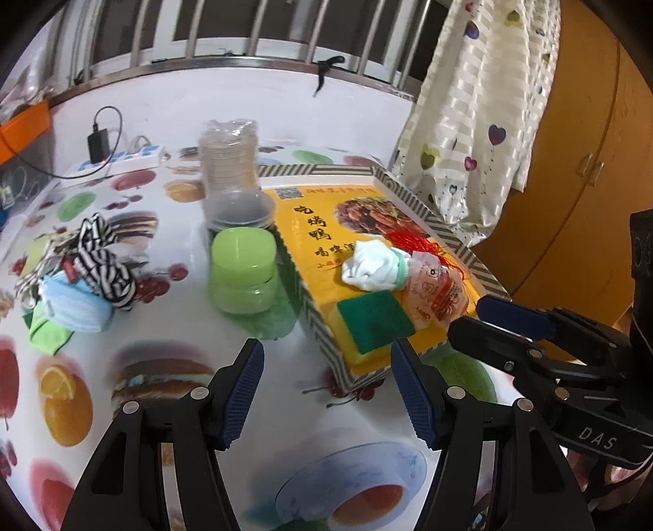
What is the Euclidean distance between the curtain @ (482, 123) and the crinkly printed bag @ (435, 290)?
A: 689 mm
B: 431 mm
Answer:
A
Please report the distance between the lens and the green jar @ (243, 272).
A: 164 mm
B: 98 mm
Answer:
A
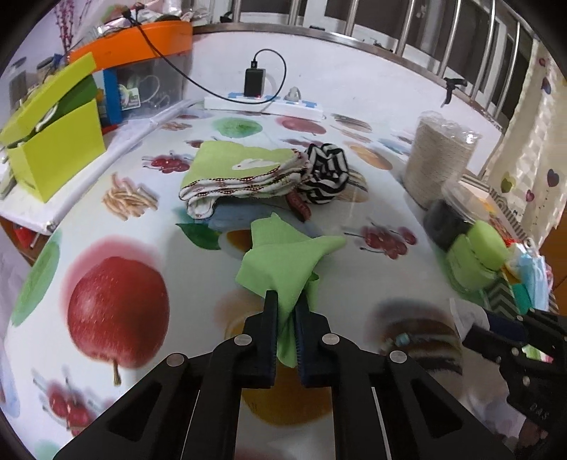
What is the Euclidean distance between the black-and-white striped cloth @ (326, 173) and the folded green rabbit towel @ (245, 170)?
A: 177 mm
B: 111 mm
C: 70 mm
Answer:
C
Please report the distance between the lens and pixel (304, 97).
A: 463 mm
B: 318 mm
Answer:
A
